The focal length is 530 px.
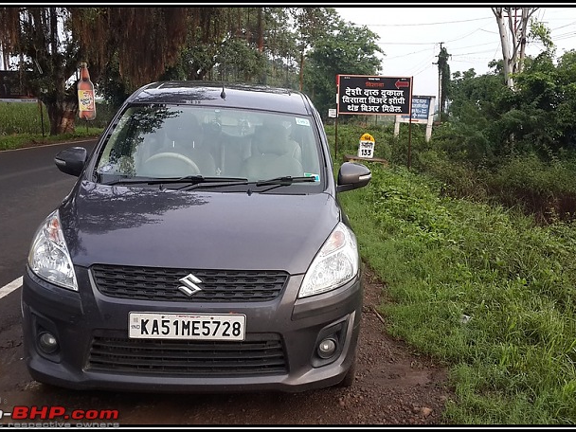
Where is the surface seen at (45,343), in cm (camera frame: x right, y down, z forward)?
(-119, 63, 266)

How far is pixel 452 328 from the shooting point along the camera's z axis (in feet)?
12.6

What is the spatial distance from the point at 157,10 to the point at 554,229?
50.8ft

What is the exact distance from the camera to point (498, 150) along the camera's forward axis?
585 inches

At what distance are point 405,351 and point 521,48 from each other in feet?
62.3

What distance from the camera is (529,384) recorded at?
3109 mm

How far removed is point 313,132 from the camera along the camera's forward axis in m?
3.99

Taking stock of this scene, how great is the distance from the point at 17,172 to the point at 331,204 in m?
10.4

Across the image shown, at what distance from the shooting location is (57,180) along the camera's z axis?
10.8 metres

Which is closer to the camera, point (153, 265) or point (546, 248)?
point (153, 265)

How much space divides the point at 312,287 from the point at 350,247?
43 centimetres

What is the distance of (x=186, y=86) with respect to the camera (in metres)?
4.55

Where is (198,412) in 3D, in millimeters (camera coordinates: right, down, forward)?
(-470, 1039, 2814)

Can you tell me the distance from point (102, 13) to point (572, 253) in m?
16.3

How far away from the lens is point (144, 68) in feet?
68.5

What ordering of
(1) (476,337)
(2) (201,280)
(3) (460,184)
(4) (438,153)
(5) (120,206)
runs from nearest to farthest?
(2) (201,280), (5) (120,206), (1) (476,337), (3) (460,184), (4) (438,153)

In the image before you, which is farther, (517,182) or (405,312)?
(517,182)

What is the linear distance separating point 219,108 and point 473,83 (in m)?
47.0

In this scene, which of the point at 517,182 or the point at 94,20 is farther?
the point at 94,20

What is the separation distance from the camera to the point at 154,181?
3.39 m

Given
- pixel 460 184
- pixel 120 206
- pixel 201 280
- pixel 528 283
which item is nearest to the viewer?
pixel 201 280

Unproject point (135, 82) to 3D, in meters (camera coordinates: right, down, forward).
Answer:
(-6.29, -5.50, 22.15)

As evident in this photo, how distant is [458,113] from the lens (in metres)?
16.6
